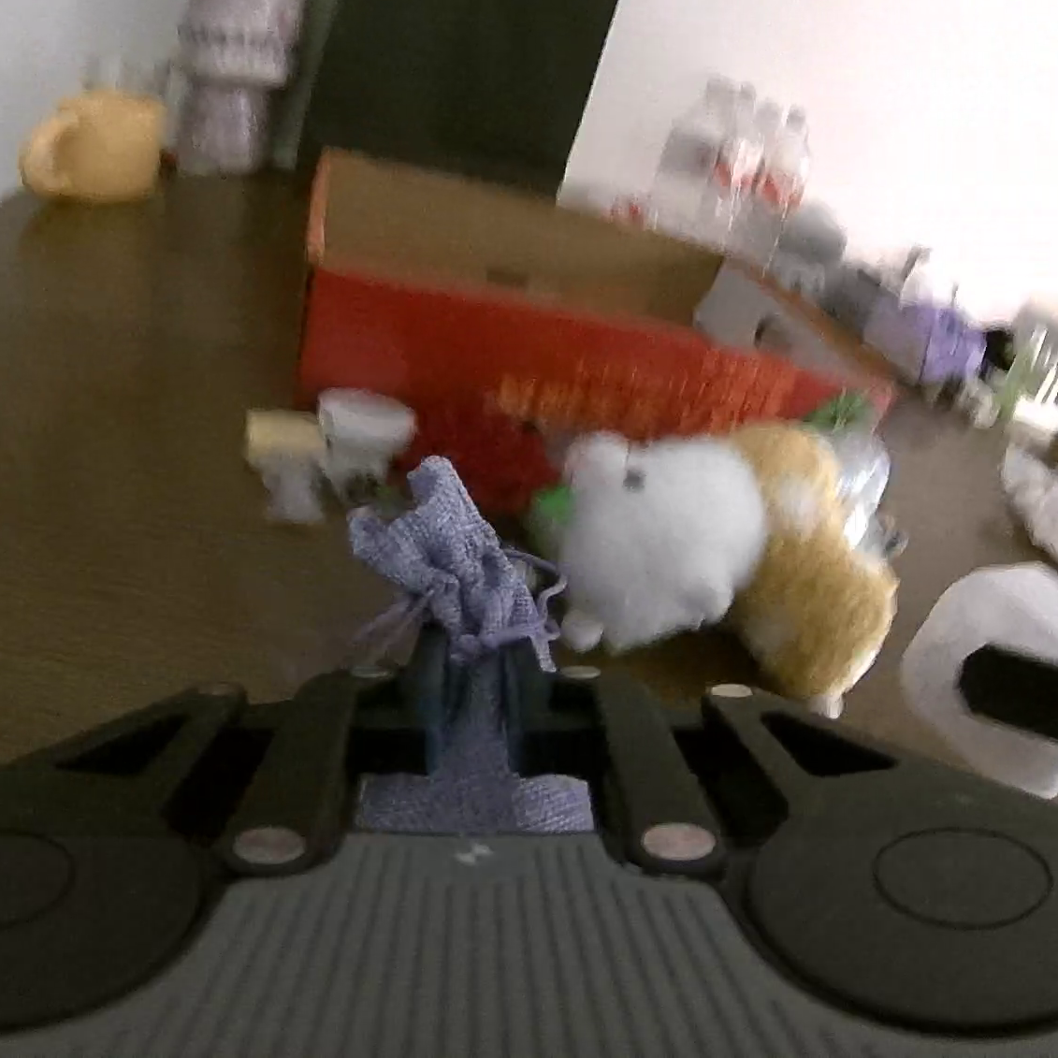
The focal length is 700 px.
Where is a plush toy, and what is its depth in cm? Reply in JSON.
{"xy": [665, 532], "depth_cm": 19.5}
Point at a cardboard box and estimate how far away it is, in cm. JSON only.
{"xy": [452, 291], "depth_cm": 26.2}
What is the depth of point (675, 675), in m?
0.233
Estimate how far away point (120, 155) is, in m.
0.467
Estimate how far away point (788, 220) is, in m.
0.748
